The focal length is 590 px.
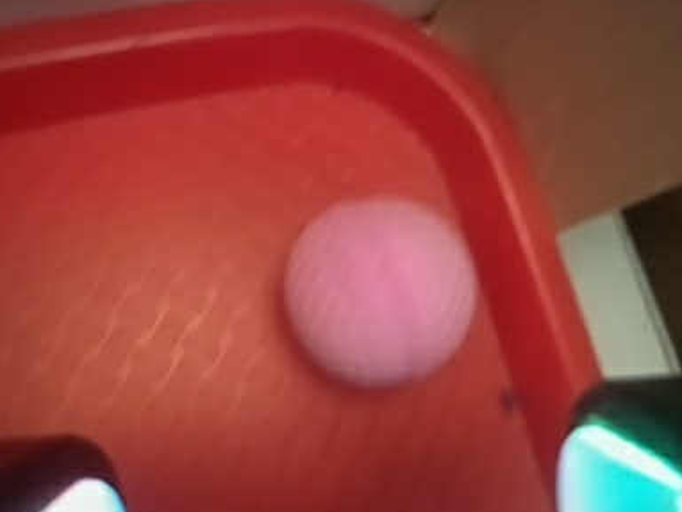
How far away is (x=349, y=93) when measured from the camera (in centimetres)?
16.4

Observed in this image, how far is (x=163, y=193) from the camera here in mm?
144

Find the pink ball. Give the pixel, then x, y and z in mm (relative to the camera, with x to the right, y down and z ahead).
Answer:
(379,291), at (8, 7, 117)

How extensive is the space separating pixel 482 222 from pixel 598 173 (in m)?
0.033

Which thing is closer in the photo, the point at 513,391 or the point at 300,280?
the point at 300,280

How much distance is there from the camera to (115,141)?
0.471 feet

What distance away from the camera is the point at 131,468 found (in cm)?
12.7

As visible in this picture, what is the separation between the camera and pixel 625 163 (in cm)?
12.8

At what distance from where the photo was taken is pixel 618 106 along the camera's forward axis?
4.93 inches

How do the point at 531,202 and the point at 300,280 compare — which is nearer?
the point at 300,280

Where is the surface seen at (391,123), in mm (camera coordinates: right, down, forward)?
(14, -37, 165)

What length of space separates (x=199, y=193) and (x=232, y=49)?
3.7 cm

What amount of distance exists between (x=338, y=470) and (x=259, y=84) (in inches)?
3.95

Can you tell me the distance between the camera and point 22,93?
13.3 centimetres

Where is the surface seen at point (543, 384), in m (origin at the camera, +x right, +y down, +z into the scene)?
(0.051, 0.033, 0.147)

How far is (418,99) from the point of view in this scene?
0.160 m

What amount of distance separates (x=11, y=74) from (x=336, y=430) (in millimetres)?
110
